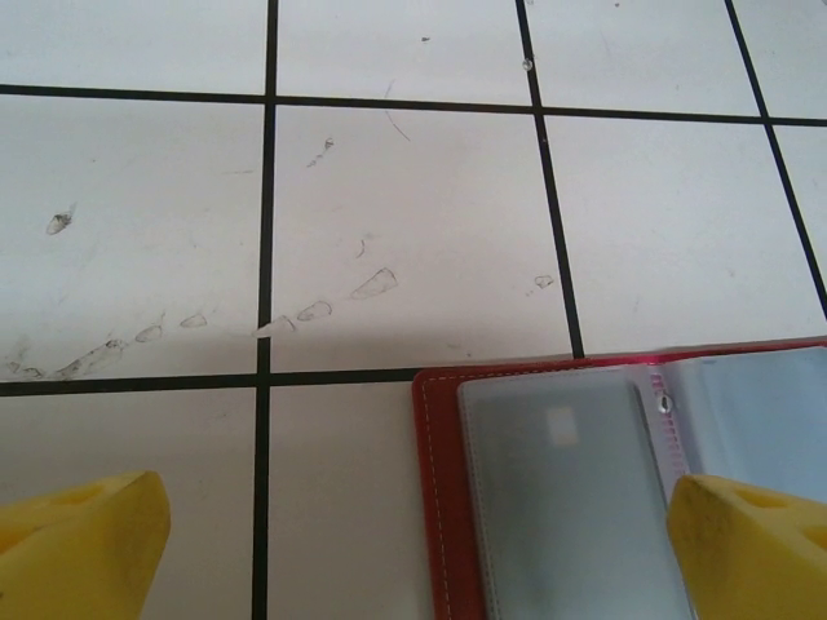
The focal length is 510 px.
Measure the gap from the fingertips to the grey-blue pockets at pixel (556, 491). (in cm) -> ~6.8 centimeters.
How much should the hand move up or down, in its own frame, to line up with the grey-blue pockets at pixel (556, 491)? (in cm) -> Down by 3.9 centimeters.
